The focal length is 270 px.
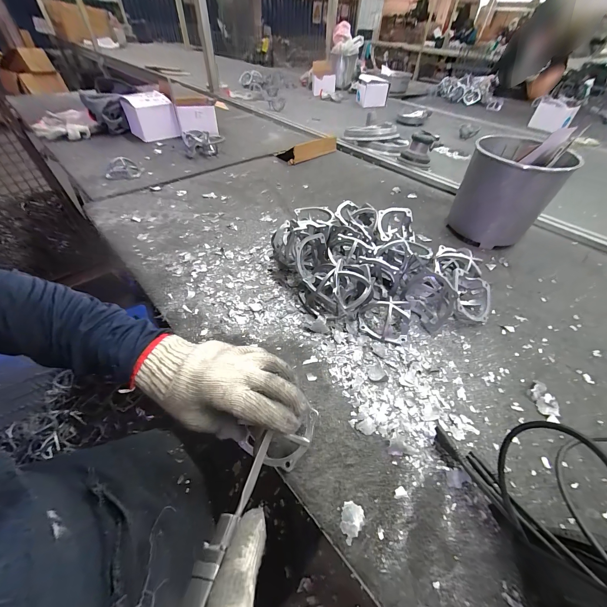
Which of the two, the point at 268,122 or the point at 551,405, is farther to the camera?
the point at 268,122

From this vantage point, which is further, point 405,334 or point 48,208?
point 48,208

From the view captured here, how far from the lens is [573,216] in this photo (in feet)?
2.482

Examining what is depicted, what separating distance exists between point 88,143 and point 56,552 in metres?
1.161

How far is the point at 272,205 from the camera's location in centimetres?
71.9

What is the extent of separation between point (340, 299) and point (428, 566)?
1.003ft

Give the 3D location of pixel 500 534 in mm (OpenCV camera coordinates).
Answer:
(194, 227, 266)

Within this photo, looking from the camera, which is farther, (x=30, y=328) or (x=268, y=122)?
(x=268, y=122)

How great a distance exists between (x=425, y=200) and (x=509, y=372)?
1.813 ft

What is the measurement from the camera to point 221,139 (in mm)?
906

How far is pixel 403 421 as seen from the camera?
0.335 m

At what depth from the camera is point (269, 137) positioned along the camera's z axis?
1105mm

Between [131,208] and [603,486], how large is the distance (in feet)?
3.069

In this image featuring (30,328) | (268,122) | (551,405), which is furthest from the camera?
(268,122)

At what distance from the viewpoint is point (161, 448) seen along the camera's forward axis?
410mm

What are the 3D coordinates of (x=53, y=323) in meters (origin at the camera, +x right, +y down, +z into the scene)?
(-0.262, 0.021, 0.284)

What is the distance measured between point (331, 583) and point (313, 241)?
3.175 feet

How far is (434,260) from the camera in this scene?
1.689 ft

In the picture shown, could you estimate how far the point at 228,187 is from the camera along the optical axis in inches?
30.46

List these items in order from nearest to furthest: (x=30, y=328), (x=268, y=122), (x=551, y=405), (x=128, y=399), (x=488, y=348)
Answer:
(x=30, y=328) → (x=551, y=405) → (x=488, y=348) → (x=128, y=399) → (x=268, y=122)

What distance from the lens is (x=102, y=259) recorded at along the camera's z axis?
1.515 meters

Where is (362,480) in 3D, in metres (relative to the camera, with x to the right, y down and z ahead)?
(0.063, 0.190, 0.291)

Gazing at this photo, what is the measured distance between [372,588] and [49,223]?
6.507 feet
